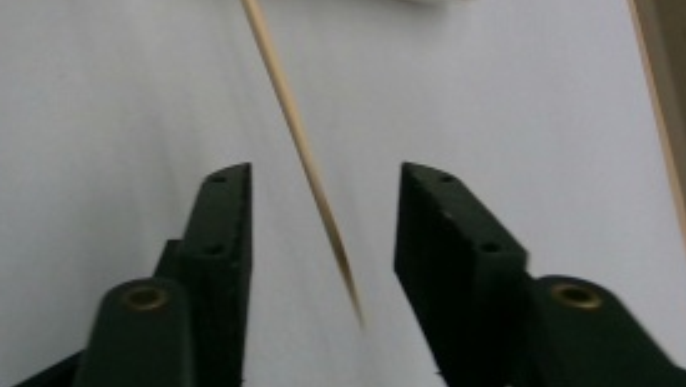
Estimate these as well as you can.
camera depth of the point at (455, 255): 8.3 centimetres.
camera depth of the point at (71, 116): 11.5 centimetres.
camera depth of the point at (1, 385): 9.7 centimetres.
